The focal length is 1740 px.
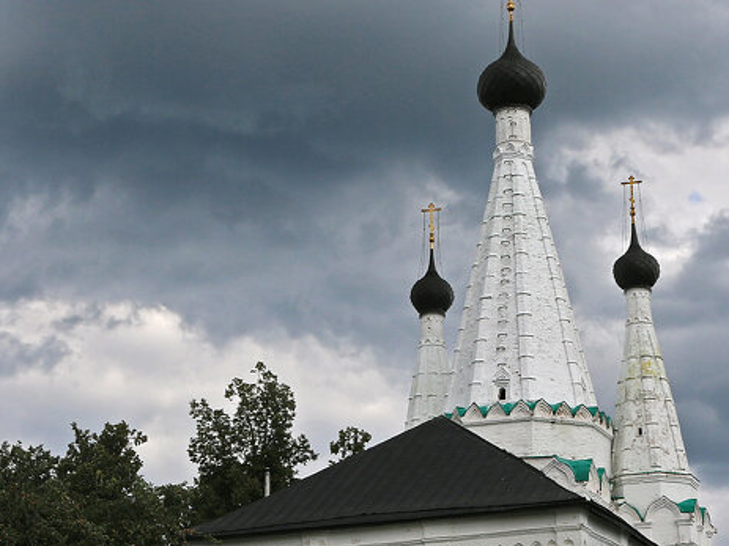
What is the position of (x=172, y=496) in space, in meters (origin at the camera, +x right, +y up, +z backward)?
(-4.97, -5.78, -44.68)

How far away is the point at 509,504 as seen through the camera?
136ft

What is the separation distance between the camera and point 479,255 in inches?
2065

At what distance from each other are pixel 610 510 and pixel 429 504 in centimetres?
448

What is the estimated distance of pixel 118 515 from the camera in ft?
89.4

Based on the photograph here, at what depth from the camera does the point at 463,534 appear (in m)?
42.3

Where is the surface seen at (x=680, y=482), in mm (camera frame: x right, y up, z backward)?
(10824, -7177, -59541)

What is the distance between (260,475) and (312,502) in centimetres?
1488

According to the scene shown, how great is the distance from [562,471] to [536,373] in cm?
334

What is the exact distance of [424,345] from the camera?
61.3 metres

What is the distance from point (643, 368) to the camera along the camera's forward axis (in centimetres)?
6125

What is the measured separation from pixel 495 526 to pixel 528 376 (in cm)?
859

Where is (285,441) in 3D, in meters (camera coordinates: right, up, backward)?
(-2.72, -5.81, -59.72)

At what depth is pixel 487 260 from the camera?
52.0 metres

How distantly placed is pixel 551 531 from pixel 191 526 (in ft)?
43.5

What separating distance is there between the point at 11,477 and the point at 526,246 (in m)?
18.2

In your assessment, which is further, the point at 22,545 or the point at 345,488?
the point at 345,488

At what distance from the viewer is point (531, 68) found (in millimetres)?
54787

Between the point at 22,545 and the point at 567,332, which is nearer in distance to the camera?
the point at 22,545

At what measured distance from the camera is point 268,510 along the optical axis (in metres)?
44.8
